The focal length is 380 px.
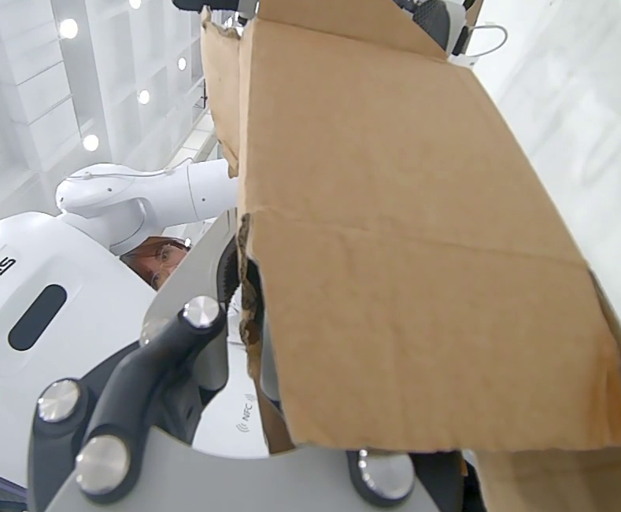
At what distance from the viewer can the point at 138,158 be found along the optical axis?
17.277ft

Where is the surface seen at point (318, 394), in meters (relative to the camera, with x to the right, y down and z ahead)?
(0.001, 0.025, 0.073)

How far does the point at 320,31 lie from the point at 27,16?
488.4 cm

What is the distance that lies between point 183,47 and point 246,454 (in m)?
6.67

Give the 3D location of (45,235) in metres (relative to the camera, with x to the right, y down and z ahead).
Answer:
(-0.286, -0.021, 0.369)

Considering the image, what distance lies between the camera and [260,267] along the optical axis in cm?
8.2

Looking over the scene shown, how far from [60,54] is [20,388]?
4.92 metres

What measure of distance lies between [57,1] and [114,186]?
16.133ft

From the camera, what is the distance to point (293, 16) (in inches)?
5.20

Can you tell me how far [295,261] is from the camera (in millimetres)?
85

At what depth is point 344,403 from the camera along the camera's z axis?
73 mm

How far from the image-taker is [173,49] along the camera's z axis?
5.37m

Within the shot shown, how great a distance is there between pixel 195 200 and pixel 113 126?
197.14 inches

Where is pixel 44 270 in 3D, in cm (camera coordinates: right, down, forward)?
(-26.2, 1.5, 34.1)

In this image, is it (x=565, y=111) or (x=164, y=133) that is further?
(x=164, y=133)

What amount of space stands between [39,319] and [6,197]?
14.681ft

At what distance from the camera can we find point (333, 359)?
77 millimetres

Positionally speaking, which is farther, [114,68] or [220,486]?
[114,68]

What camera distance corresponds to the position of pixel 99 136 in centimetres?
441.5

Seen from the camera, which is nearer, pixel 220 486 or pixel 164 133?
pixel 220 486

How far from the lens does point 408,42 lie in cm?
14.7

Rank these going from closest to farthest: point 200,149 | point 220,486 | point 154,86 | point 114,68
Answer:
point 220,486 < point 114,68 < point 154,86 < point 200,149

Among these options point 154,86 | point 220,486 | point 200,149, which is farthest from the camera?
point 200,149
